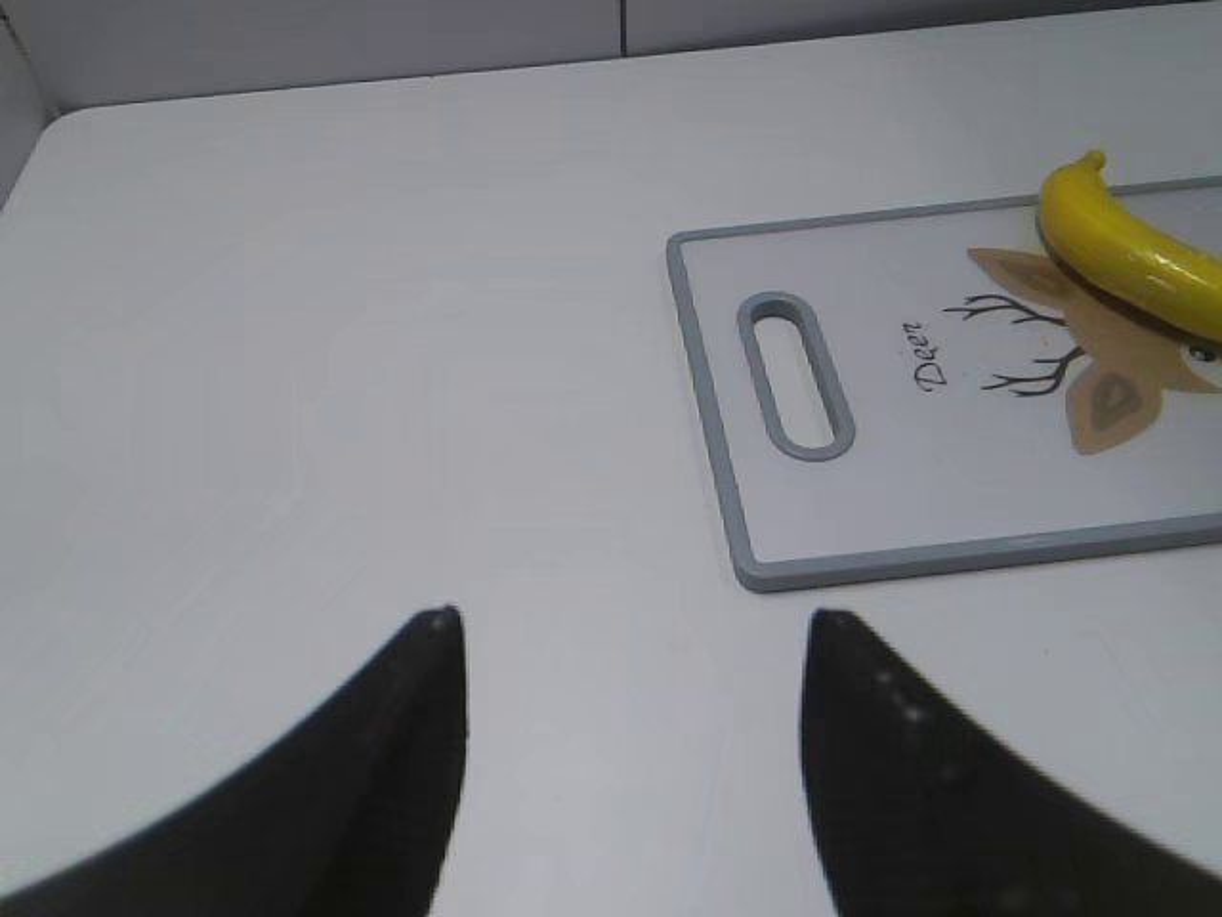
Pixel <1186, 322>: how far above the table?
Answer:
2.1 cm
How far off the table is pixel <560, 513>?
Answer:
0.0 cm
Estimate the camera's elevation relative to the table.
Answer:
34.0 cm
